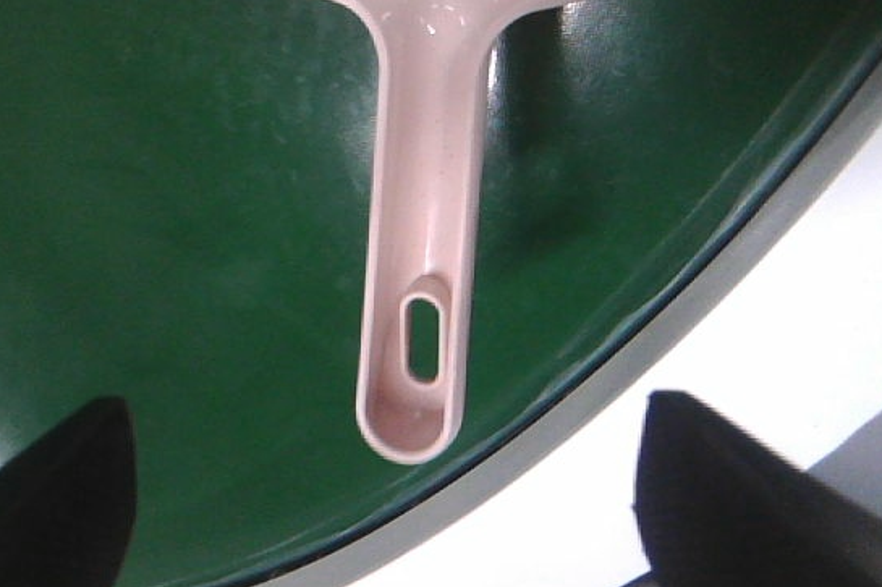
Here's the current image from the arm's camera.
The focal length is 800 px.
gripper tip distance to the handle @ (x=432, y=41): 0.130 m
